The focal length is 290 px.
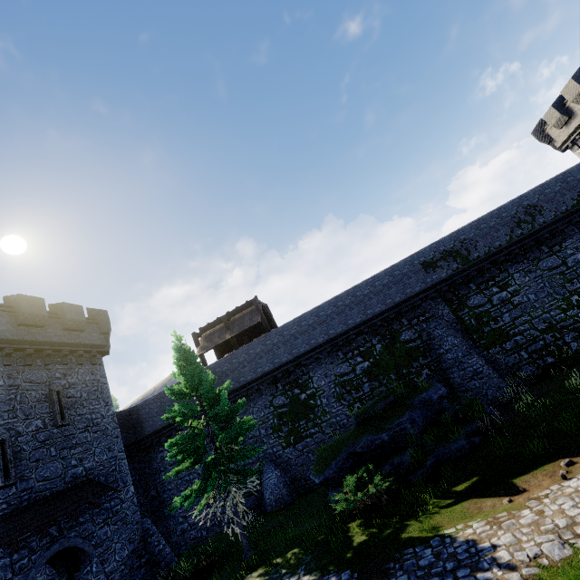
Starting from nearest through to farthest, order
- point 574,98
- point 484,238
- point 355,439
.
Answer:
point 355,439 < point 484,238 < point 574,98

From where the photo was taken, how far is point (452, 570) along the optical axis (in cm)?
689

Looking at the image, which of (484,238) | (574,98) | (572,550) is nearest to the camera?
(572,550)

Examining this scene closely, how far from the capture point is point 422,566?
745cm

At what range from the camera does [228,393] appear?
70.7 ft

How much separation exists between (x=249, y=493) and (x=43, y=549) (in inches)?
441

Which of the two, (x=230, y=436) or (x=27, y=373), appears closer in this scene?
(x=230, y=436)

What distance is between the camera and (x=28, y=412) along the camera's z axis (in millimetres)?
14703

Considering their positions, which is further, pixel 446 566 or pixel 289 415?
pixel 289 415

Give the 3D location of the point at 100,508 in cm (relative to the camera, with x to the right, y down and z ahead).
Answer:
(-1011, 1166, 1545)

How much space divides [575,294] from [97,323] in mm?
31730

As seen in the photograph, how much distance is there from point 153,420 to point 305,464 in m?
12.2

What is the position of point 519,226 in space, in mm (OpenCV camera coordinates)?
(15138, -4210, 19109)

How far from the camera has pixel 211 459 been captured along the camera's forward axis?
13516 millimetres

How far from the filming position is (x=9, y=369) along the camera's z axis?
14.9m

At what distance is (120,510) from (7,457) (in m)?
6.77

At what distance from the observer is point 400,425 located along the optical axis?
1373cm

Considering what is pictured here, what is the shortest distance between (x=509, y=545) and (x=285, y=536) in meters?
9.94

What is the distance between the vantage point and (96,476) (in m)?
16.1

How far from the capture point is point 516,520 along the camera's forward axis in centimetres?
740

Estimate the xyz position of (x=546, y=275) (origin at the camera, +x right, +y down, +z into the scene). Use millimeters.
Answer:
(16376, -895, 18484)

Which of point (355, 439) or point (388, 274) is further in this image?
point (388, 274)

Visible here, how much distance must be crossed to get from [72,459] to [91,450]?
3.66ft
